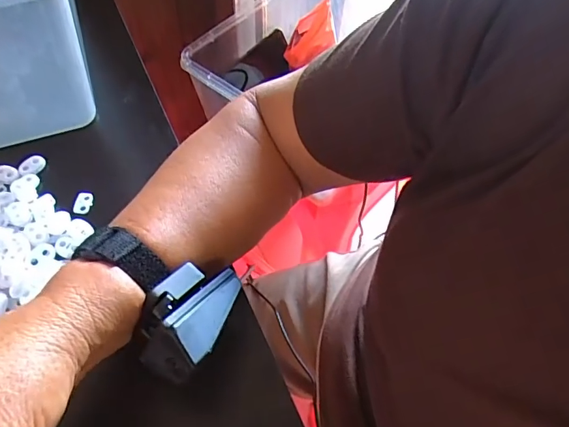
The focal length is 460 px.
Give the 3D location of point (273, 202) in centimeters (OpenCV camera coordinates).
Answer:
(-0.9, -0.8, 31.6)

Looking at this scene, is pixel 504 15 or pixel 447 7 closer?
pixel 504 15

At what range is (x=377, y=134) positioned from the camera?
28.0 cm

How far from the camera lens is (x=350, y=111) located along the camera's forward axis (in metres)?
0.282

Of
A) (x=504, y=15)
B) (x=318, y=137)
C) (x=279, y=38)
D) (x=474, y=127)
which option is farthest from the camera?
(x=279, y=38)

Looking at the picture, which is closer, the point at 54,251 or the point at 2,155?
the point at 54,251

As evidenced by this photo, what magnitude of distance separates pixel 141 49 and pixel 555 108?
792mm

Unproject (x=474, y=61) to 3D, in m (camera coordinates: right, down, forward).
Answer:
(0.080, -0.065, 0.203)

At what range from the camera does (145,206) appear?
0.878 ft

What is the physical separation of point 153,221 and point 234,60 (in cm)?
57.8

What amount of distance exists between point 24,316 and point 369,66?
0.710ft

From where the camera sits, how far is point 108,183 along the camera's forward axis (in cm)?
43.4

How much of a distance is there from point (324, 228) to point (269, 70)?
1.132ft

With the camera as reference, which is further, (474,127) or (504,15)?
(474,127)

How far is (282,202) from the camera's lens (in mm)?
324

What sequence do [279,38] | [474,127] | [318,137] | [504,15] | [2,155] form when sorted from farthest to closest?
[279,38]
[2,155]
[318,137]
[474,127]
[504,15]

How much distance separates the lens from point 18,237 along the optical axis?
328mm

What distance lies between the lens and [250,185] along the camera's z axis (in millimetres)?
298

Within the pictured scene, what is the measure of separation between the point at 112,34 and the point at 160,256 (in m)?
0.469

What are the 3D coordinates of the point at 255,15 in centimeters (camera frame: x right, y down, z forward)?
(-5.0, -32.9, 75.4)

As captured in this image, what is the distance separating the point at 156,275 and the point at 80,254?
0.042 metres

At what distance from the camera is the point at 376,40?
0.254 metres

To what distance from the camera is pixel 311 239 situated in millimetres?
760
